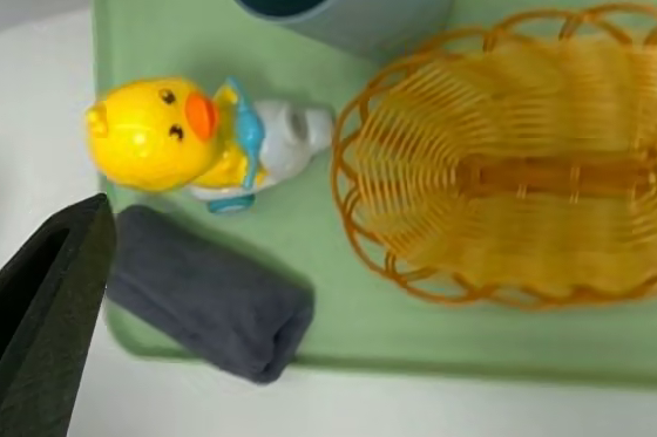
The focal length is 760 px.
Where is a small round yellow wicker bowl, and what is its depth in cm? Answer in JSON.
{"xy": [543, 144], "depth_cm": 33.7}
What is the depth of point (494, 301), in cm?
36.4
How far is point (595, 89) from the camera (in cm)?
32.3
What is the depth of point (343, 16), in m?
0.300
